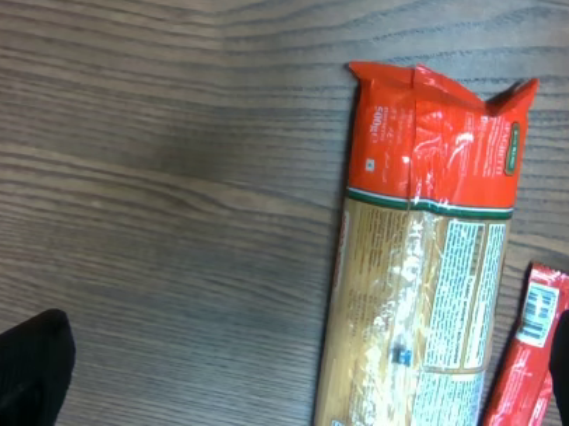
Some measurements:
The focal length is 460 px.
The red stick sachet at <561, 293>: still ahead of the fingertips after they advance 20 centimetres in the direction they face?
[A] Yes
[B] No
=> [B]
Tell me whether the red stick sachet at <561, 293> is left or right of the end effector.
[A] right
[B] left
=> [A]
